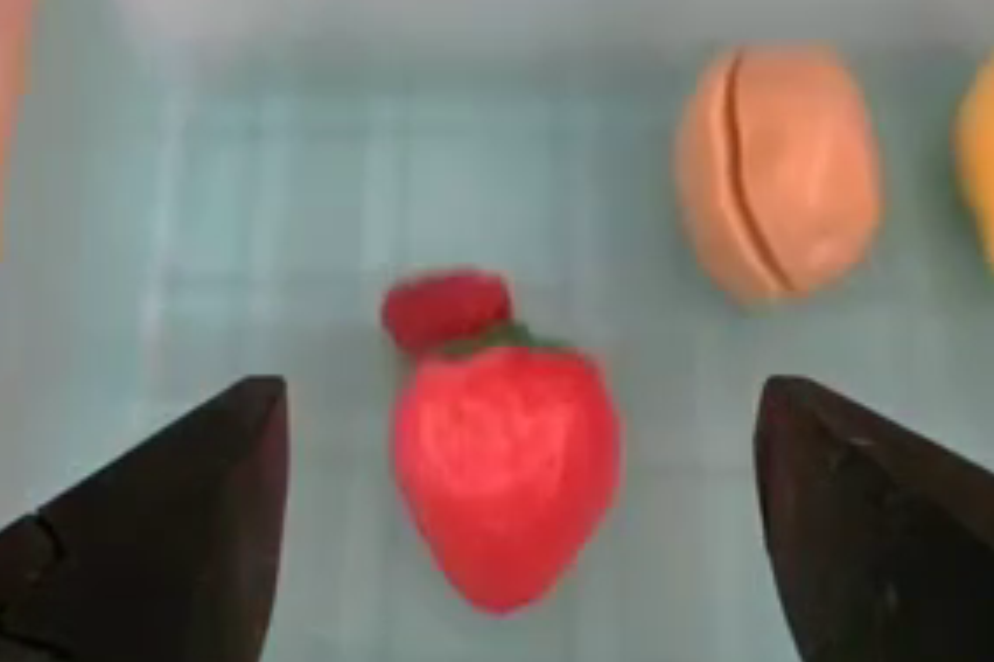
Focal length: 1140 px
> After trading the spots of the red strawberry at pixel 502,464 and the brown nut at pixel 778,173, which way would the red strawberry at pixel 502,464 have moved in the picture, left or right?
Right
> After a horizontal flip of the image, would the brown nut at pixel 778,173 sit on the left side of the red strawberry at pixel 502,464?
Yes
